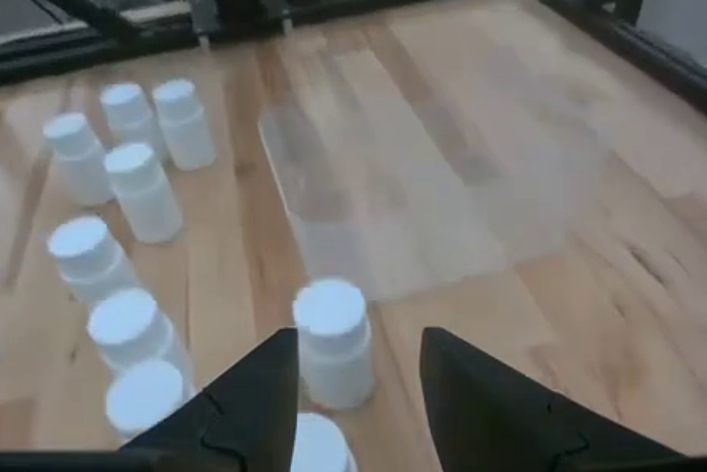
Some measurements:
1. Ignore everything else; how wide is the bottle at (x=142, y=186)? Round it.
About 4 cm across.
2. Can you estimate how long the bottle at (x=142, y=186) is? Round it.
Somewhere around 8 cm.
